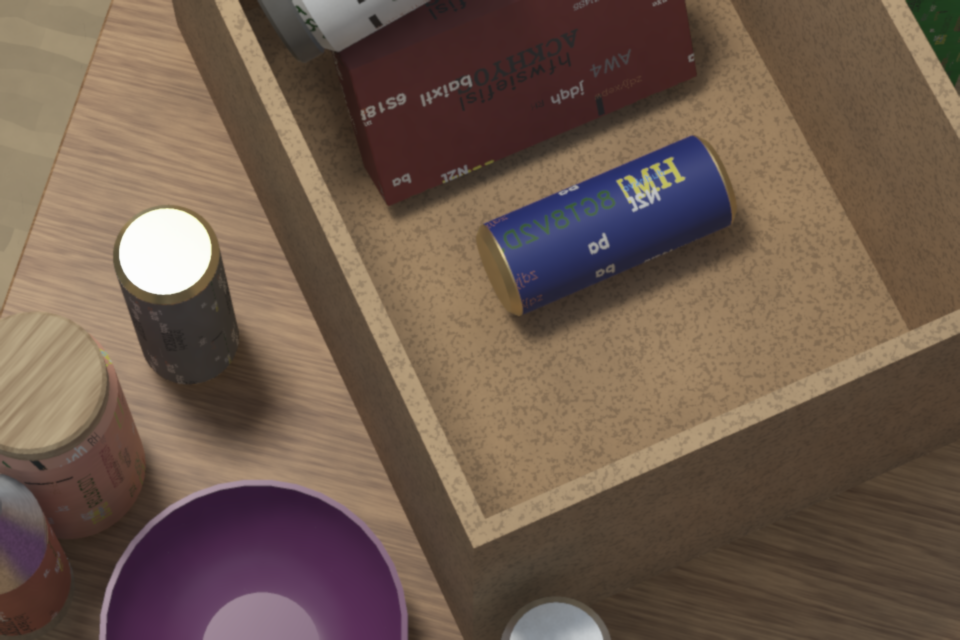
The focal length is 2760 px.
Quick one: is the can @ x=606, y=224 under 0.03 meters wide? no
